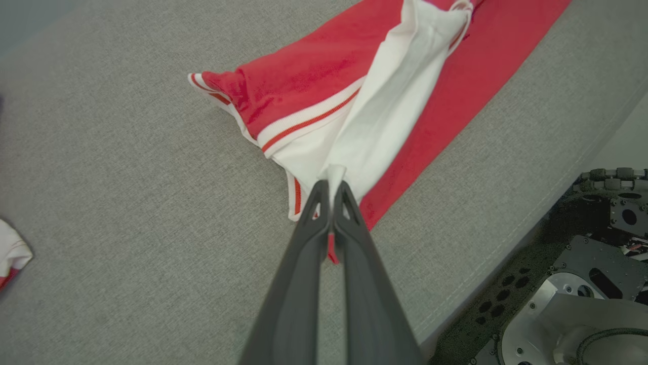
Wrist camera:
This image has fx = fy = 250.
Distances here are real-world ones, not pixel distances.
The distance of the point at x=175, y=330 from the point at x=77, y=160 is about 16.0 cm.
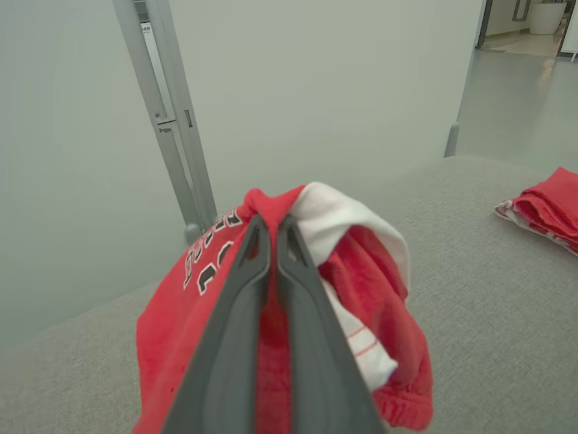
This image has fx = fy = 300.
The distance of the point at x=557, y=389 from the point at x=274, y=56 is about 64.8 cm.
